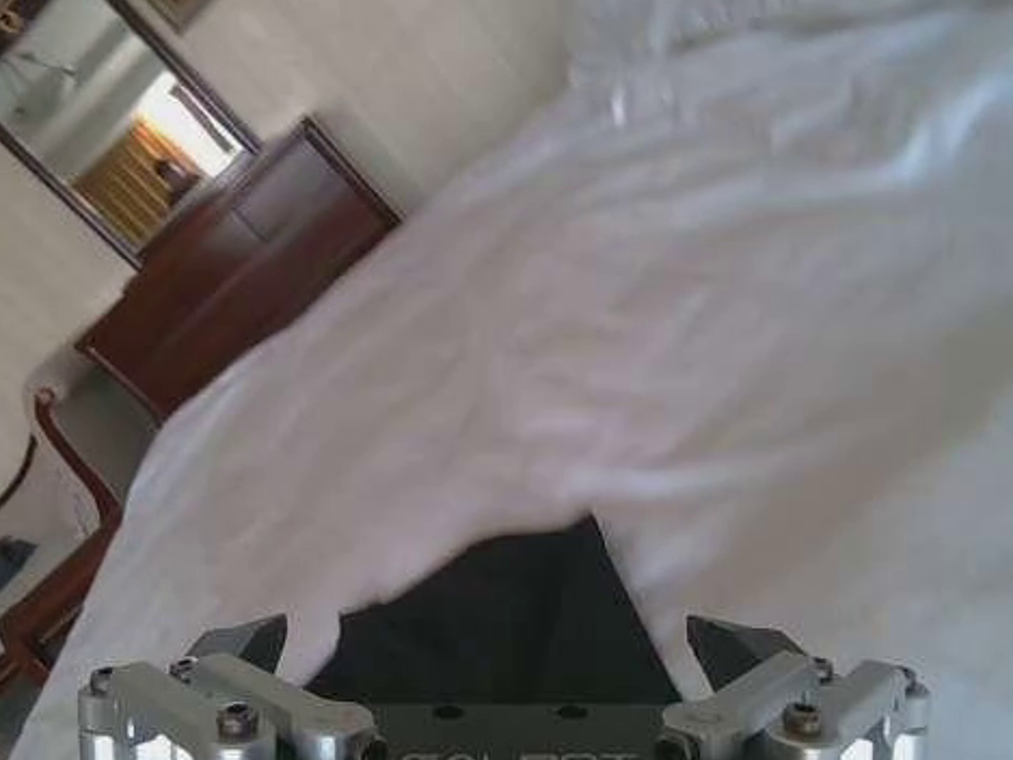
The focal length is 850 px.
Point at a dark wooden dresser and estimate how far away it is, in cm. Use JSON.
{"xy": [245, 260], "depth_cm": 285.2}
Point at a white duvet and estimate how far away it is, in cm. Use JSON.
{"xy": [791, 303], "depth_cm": 45.7}
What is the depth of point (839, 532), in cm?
32.4
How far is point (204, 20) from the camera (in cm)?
295.8
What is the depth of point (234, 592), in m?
0.708
